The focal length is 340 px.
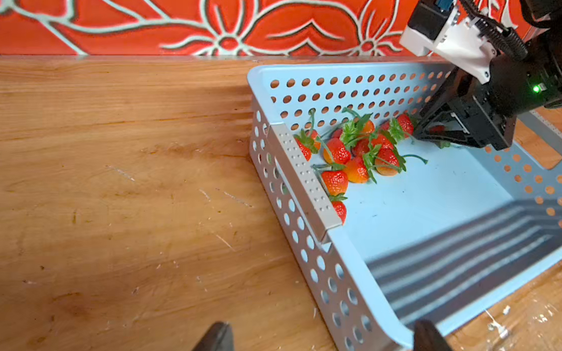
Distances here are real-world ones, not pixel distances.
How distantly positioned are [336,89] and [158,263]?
0.199 metres

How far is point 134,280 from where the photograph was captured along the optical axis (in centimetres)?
23.4

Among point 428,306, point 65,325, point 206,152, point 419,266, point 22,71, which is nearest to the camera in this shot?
point 65,325

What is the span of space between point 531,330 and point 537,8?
23.5cm

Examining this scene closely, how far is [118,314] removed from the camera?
0.220 metres

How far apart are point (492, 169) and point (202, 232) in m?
0.333

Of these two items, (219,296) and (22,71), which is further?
(22,71)

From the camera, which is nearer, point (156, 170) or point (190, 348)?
point (190, 348)

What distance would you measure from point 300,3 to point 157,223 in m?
0.320

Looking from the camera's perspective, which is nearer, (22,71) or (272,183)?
(272,183)

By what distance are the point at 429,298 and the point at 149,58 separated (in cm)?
36.2

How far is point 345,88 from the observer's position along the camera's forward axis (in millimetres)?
315

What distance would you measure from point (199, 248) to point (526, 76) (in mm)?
288

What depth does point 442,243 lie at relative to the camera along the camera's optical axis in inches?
11.81

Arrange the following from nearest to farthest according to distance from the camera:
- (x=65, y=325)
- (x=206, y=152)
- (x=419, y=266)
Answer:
1. (x=65, y=325)
2. (x=419, y=266)
3. (x=206, y=152)

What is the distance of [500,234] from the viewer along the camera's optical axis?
321 mm

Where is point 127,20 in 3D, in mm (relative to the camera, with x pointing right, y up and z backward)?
(-164, 159, -379)

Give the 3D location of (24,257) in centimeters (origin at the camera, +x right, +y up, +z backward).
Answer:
(-15.4, -4.6, -23.2)

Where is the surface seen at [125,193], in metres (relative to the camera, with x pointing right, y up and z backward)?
(-0.114, -0.011, -0.272)

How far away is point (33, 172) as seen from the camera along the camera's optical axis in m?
0.270

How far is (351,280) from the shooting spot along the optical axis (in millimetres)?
178

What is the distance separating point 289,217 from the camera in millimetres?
257

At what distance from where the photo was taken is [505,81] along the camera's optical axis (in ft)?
0.876
